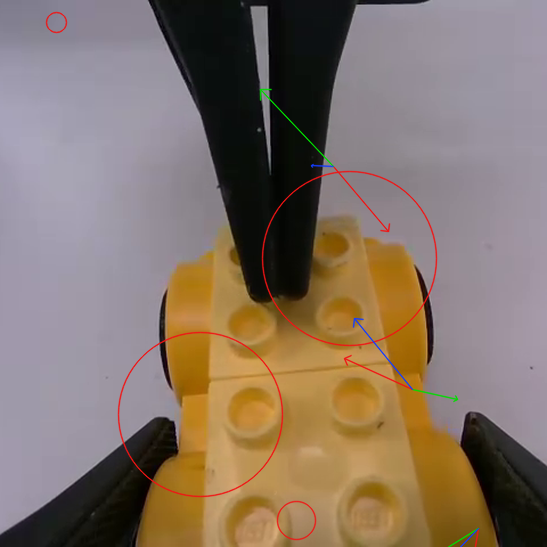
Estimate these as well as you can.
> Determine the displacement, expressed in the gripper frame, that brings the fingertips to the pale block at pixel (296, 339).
It needs 0.004 m left, 0.029 m up and 0.004 m back.
